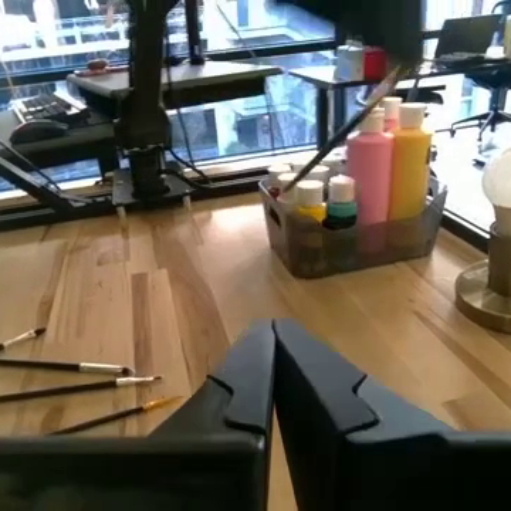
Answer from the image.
- Would the thin paintbrush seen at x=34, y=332 get closer to the centre if the camera's view shifted right?
1) no
2) yes
- 1)
- So that the arms' paths don't cross, which object should the right-hand arm in the image handle, the pink bottle seen at x=369, y=146 or the thin paintbrush?
1) the pink bottle
2) the thin paintbrush
- 1)
- Pulling the pink bottle seen at x=369, y=146 toward the side edge of the photo it's closest to: right or left?
1) right
2) left
- 1)
- With image rows numbered from the top starting at zero, is the row number of the pink bottle seen at x=369, y=146 smaller than that of the thin paintbrush?
1) yes
2) no
- 1)
